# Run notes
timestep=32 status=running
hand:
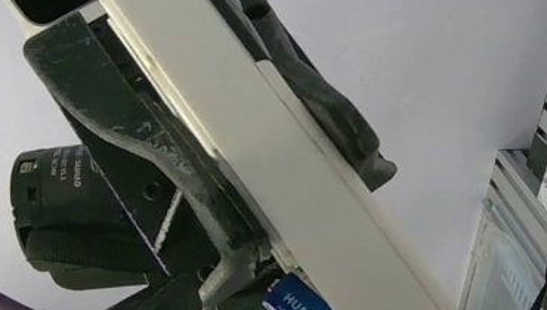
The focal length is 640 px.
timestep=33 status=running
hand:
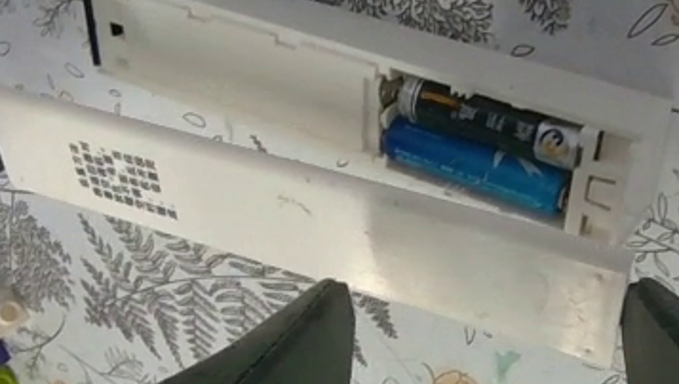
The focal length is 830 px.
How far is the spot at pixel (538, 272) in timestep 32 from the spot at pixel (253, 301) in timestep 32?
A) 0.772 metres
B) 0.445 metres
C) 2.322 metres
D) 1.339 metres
B
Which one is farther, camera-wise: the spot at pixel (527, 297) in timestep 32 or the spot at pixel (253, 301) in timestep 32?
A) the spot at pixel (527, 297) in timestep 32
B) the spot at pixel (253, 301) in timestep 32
A
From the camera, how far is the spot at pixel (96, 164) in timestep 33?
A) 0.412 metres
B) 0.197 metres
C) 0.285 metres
B
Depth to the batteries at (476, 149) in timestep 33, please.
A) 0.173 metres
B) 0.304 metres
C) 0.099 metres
A
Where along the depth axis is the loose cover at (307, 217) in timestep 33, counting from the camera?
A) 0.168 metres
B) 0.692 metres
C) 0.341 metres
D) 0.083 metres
A
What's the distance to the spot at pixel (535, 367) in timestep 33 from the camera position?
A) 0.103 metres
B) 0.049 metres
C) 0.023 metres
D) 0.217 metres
D
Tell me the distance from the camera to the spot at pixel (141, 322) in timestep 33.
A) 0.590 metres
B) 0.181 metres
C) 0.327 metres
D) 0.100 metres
C
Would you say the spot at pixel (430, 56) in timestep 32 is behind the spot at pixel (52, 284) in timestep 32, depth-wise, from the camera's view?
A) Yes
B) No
B
